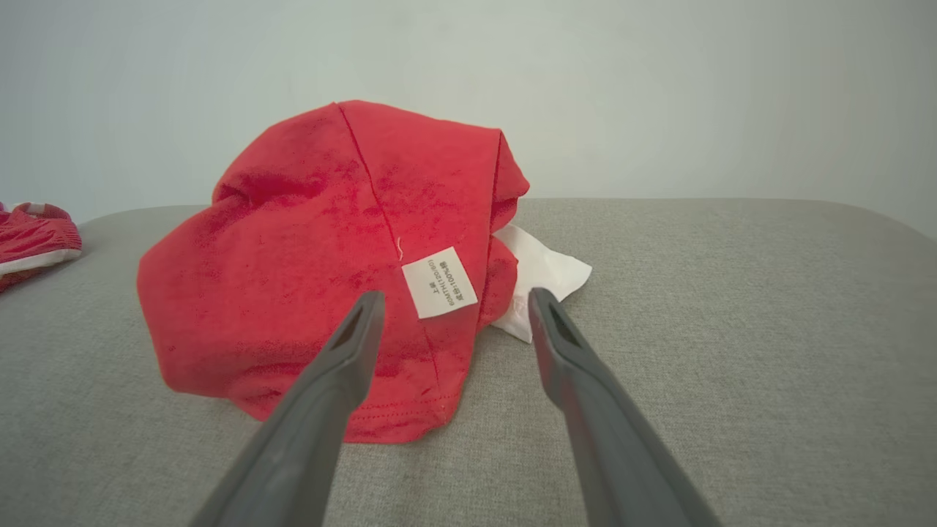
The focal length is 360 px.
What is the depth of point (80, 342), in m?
0.24
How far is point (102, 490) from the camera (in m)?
0.16
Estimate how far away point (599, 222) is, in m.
0.35
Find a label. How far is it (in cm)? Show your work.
Location: (440, 281)
Edge pixels: (428, 256), (449, 311)
Size in the image = √((449 - 428)² + (311 - 256)²) = 59 px
Real size ≈ 2.6 cm
Depth = focal length · real size / size in the image = 360 · 2.6 / 59 = 15.9 cm
